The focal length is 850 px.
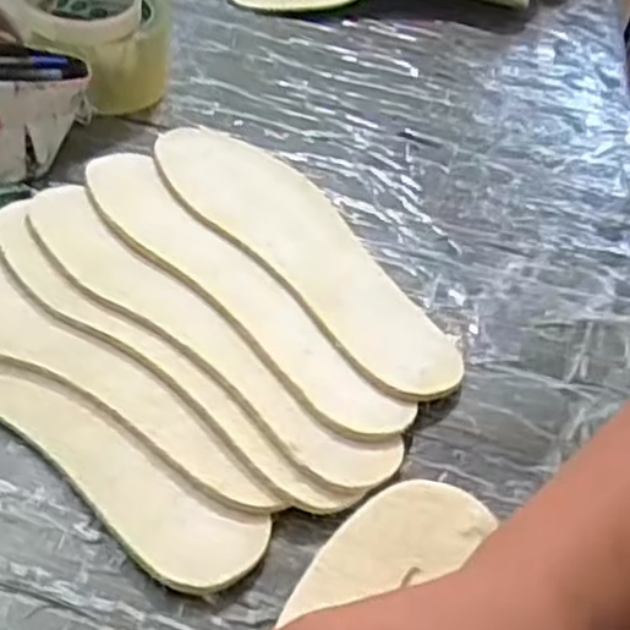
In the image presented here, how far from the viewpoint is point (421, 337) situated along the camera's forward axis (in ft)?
1.631

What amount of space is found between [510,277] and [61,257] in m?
0.280

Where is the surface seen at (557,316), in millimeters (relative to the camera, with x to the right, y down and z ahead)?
(145, -1, 532)

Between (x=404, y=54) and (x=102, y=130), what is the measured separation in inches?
11.45

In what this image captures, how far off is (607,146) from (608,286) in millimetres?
172

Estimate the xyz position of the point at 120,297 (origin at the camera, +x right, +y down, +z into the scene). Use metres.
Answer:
(-0.107, -0.009, 0.464)

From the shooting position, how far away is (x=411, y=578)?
0.382 metres

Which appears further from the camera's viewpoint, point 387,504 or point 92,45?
point 92,45

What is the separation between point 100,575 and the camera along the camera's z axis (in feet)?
1.246

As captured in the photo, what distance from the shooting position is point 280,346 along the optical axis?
0.460 m

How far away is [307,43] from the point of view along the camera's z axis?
28.92 inches

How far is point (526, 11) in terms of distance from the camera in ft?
2.631

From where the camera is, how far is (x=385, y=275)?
0.541 m

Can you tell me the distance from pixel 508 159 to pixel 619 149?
9.4 cm

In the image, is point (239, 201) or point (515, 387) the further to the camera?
point (239, 201)

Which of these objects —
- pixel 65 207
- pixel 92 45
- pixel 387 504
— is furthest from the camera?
pixel 92 45

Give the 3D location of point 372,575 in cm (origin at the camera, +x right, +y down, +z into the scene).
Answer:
(2.4, 11.0, 38.1)

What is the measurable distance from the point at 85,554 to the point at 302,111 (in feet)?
1.285

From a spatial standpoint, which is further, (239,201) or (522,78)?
(522,78)

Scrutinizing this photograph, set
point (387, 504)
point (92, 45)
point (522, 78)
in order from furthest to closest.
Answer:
point (522, 78)
point (92, 45)
point (387, 504)

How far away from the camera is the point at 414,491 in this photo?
0.406 m

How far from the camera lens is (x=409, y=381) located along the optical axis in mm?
462

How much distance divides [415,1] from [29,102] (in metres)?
0.396
